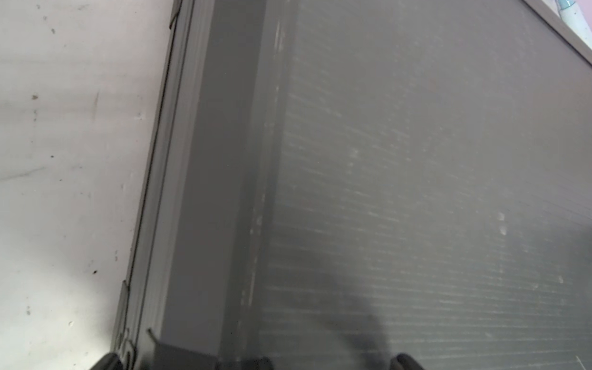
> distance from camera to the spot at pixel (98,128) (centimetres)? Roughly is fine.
14 centimetres
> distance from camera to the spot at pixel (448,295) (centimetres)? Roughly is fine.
12 centimetres
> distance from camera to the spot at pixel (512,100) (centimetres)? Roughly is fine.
16 centimetres
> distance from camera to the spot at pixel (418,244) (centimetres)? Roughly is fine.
11 centimetres
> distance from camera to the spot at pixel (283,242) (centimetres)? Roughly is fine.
8 centimetres
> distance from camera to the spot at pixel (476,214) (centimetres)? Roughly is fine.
13 centimetres
